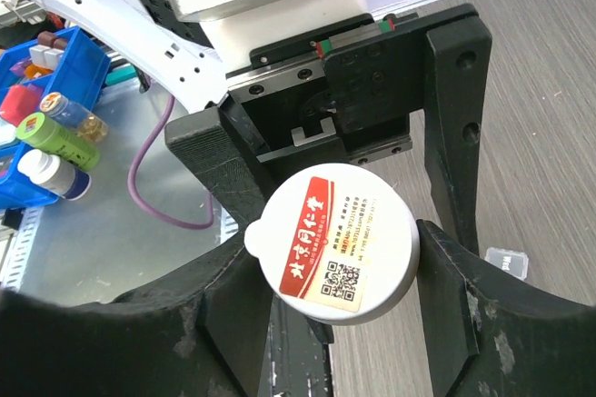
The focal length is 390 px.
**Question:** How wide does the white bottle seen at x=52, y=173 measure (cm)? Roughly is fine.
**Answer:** 5

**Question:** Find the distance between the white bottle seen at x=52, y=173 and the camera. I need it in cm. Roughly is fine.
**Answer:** 59

